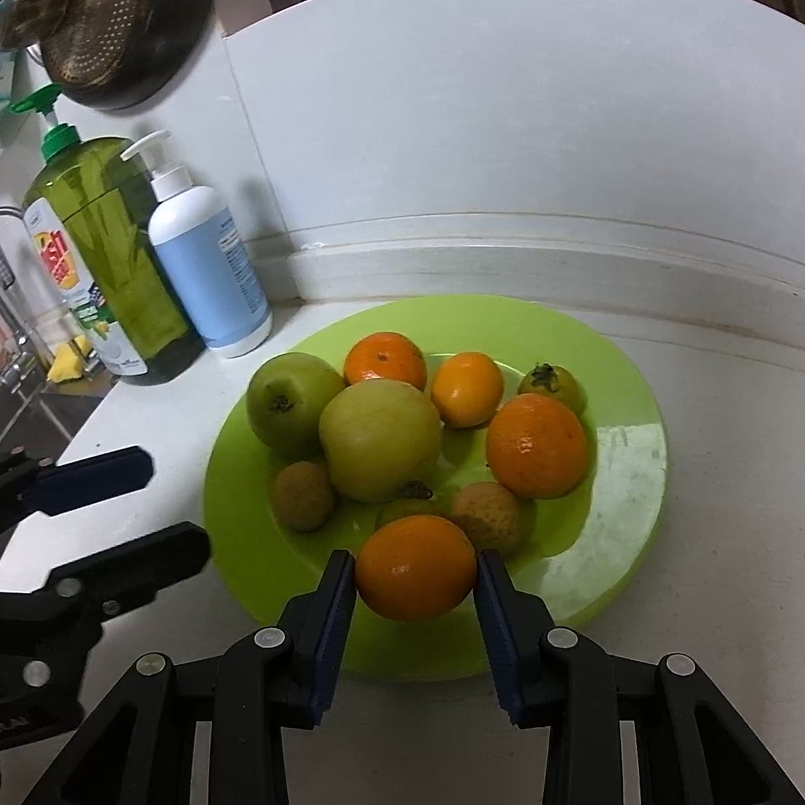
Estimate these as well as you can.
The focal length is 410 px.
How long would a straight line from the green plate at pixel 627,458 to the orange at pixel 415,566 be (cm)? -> 10.4 centimetres
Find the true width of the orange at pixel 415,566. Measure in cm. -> 3.3 centimetres
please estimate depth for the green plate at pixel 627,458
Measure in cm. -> 15.4 centimetres
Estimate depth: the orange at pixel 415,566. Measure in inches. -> 4.1 inches
